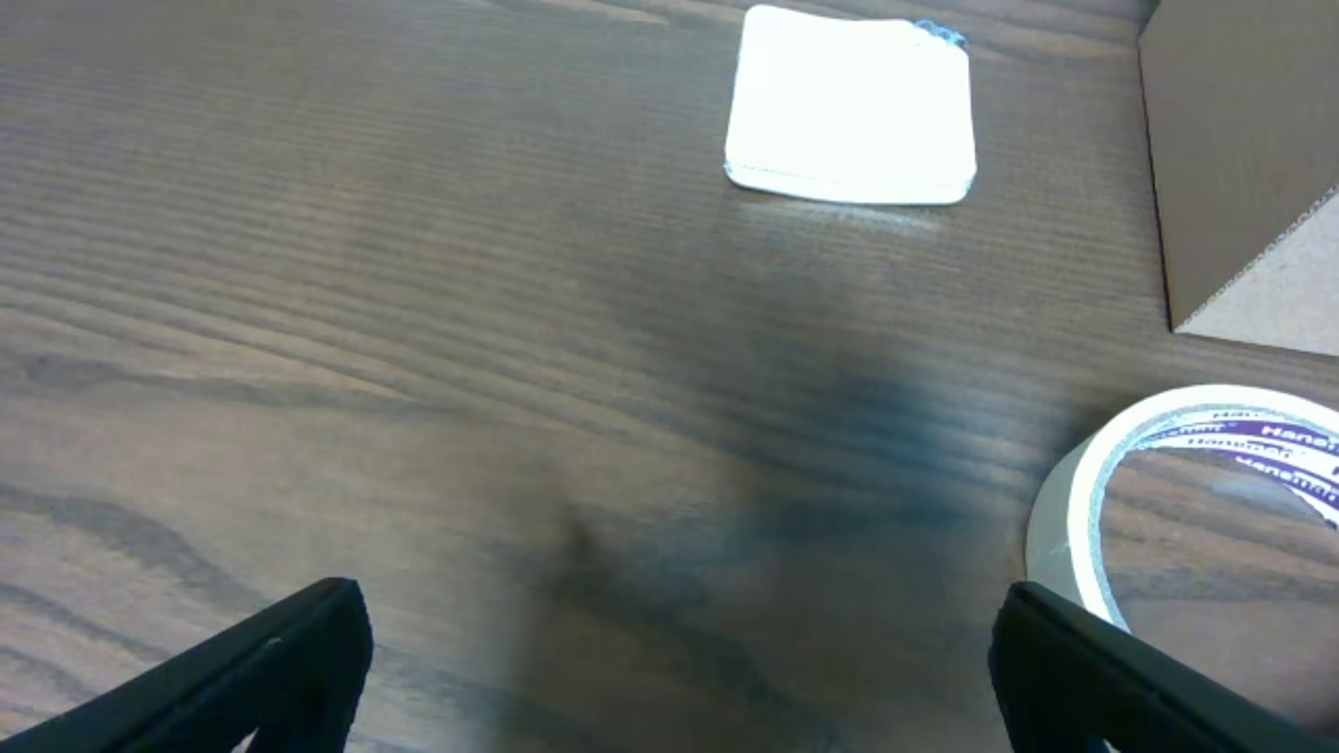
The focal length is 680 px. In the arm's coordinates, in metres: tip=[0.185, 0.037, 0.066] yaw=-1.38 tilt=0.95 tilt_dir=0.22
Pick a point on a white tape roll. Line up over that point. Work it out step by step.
White tape roll: at (1262, 427)
Going straight down, the gripper lands at: (686, 668)
Error right in the image ~ 0.142 m
Error up in the image ~ 0.053 m
Image right, in the arm's axes = (cos(yaw), sin(yaw)) = (cos(-1.38), sin(-1.38)) = (0.190, -0.982)
Image up, in the arm's axes = (-sin(yaw), cos(yaw)) = (0.982, 0.190)
Move = error right * image right + error up * image up = 0.142 * (0.190, -0.982) + 0.053 * (0.982, 0.190) = (0.079, -0.129) m
New position = tip + move = (0.185, 0.037) + (0.079, -0.129) = (0.264, -0.092) m
Length of the move = sqrt(0.079**2 + (-0.129)**2) = 0.151 m
Lined up already (within 0.02 m)? 0.151 >= 0.02, so no
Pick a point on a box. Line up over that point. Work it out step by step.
Box: at (1239, 55)
Going straight down, the gripper lands at: (686, 668)
Error right in the image ~ 0.160 m
Error up in the image ~ 0.159 m
Image right, in the arm's axes = (cos(yaw), sin(yaw)) = (cos(-1.38), sin(-1.38)) = (0.190, -0.982)
Image up, in the arm's axes = (-sin(yaw), cos(yaw)) = (0.982, 0.190)
Move = error right * image right + error up * image up = 0.160 * (0.190, -0.982) + 0.159 * (0.982, 0.190) = (0.187, -0.127) m
New position = tip + move = (0.185, 0.037) + (0.187, -0.127) = (0.372, -0.090) m
Length of the move = sqrt(0.187**2 + (-0.127)**2) = 0.226 m
Lined up already (within 0.02 m)? 0.226 >= 0.02, so no
